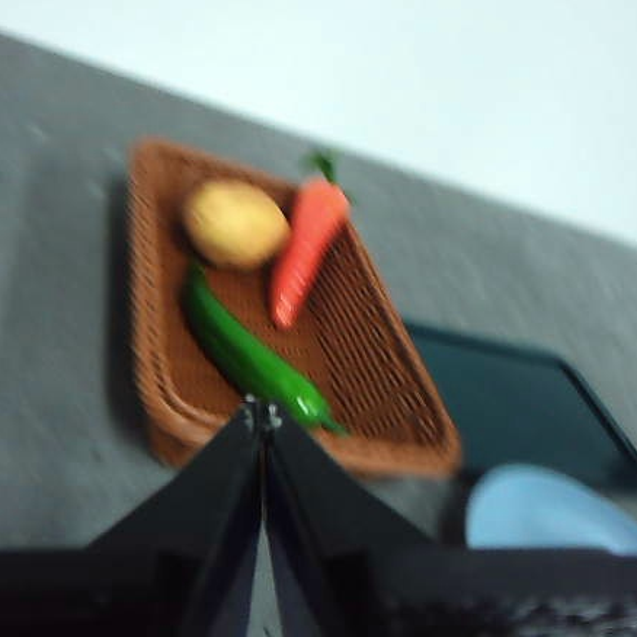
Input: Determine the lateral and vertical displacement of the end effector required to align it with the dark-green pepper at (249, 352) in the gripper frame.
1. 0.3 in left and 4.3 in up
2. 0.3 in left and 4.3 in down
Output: 2.
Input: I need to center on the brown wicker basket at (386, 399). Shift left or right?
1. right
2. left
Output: 1.
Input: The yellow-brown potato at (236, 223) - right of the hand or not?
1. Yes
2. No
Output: 2.
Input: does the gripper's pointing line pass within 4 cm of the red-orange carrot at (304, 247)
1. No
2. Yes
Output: 1.
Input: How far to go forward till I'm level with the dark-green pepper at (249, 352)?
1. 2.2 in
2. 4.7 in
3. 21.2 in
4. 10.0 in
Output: 4.
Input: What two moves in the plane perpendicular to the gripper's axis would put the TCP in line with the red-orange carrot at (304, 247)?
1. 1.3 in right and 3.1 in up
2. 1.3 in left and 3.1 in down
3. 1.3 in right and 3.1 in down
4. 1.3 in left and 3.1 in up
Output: 3.
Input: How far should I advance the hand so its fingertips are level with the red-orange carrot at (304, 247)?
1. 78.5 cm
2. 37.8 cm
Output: 2.
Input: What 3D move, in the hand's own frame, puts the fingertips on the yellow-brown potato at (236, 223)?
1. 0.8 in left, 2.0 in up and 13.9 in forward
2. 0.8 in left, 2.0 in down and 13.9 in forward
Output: 2.
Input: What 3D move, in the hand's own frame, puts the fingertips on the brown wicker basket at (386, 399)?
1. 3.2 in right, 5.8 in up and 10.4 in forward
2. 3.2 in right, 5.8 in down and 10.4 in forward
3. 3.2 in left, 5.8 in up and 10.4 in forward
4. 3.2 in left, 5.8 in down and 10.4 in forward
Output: 2.
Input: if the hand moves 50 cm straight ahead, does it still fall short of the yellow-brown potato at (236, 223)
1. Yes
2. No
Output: 2.
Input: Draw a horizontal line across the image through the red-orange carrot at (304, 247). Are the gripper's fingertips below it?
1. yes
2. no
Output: 1.
